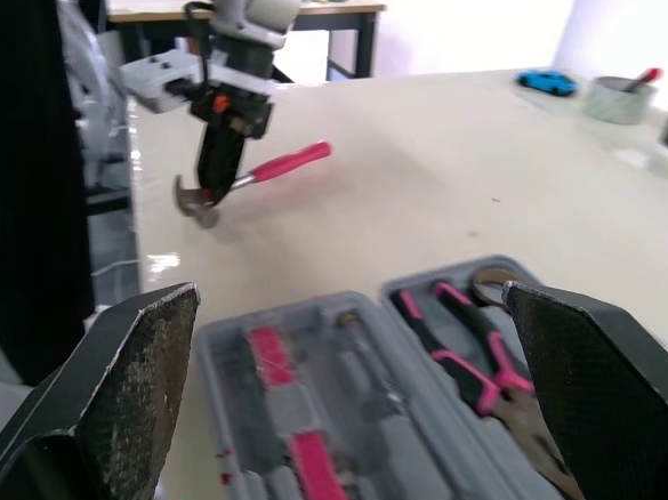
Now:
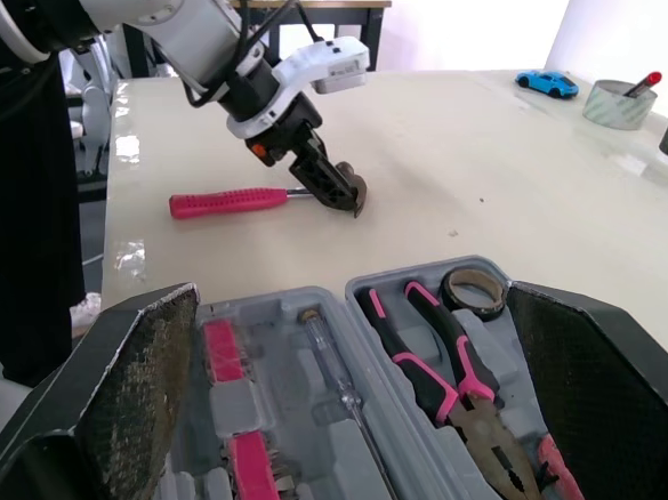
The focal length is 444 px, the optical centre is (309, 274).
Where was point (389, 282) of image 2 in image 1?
[420, 284]
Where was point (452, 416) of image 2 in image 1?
[494, 408]
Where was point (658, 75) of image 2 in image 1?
[658, 71]
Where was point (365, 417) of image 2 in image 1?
[413, 413]
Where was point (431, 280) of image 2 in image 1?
[458, 280]
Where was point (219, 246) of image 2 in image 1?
[251, 255]
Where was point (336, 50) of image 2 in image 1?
moved
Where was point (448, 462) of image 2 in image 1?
[496, 451]
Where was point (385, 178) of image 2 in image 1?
[401, 183]
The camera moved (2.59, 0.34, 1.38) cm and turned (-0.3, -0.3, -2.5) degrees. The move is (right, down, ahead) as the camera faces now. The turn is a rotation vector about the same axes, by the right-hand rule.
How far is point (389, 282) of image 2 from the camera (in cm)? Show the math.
Match in image 1: (420, 284)
Lens distortion: small
Corrected for the turn = (420, 284) rotated by (0.3, 0.3, 2.5) degrees = (422, 287)
Disparity in x = 422 - 389 = 33 px
Pixels from centre = 422 - 309 = 113 px
Depth = (focal length * move right - pixels from centre * move ahead) / disparity = (444 * 2.59 - 113 * 1.38) / 33 = (1149.96 - 155.94) / 33 = 994.02 / 33 = 30.1 cm
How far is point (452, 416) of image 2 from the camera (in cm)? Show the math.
Match in image 1: (494, 408)
Lens distortion: small
Corrected for the turn = (494, 408) rotated by (0.3, 0.3, 2.5) degrees = (490, 414)
Disparity in x = 490 - 452 = 38 px
Pixels from centre = 490 - 309 = 181 px
Depth = (focal length * move right - pixels from centre * move ahead) / disparity = (444 * 2.59 - 181 * 1.38) / 38 = (1149.96 - 249.78) / 38 = 900.18 / 38 = 23.7 cm
